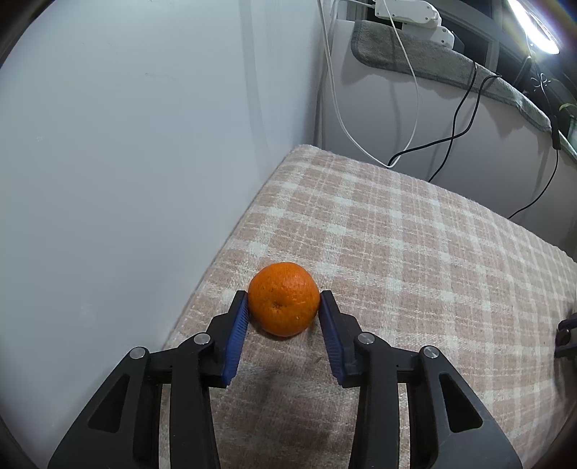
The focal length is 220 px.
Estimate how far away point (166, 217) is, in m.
0.090
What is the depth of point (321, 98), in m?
0.326
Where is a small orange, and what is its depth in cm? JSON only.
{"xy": [283, 292], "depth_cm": 10.4}
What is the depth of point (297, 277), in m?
0.109
